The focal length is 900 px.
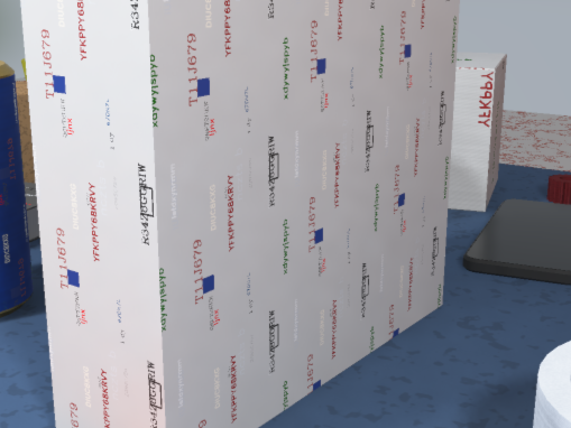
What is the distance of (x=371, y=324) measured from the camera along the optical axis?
15.86 inches

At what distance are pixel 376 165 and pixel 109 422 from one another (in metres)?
0.153

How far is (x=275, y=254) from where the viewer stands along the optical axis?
13.08 inches

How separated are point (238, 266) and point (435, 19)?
16.0 centimetres

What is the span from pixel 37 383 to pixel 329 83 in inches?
6.88

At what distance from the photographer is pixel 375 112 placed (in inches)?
14.71

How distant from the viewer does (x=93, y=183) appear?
0.291m

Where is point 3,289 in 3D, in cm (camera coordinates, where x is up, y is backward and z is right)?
(-3.7, -44.0, -13.7)

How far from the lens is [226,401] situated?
323mm

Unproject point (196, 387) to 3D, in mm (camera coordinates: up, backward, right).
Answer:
(-59, -307, -30)

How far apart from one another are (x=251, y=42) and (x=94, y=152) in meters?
0.063

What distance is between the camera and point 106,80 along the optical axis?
27.6 cm

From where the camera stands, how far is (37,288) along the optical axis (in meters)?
0.485

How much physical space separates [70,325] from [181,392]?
1.88 inches

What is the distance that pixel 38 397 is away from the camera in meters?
0.367

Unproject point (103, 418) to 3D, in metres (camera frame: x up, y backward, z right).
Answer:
(-0.072, -0.316, -0.064)

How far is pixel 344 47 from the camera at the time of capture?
0.347m
